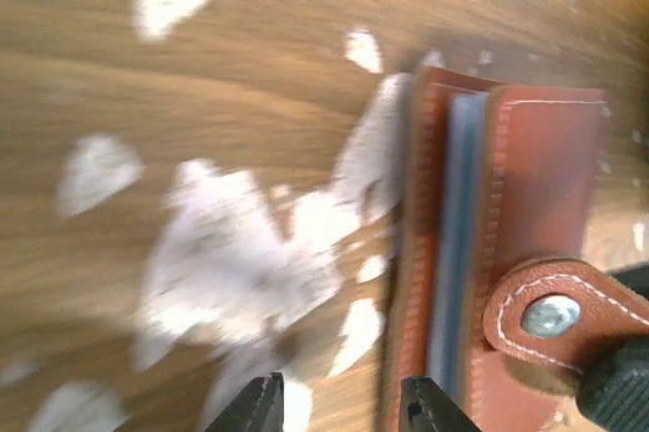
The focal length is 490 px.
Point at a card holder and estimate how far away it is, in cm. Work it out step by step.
Pixel: (528, 169)
Endpoints: (398, 270), (637, 295)
Size in the image = √((637 − 398)² + (295 − 270)²) = 240 px
Physical size ≈ 5.0 cm
Depth = focal length × physical size ÷ size in the image = 490 × 5.0 ÷ 240 = 10.2 cm
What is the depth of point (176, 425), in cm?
8.4
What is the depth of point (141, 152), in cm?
7.1
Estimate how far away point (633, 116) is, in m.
0.225
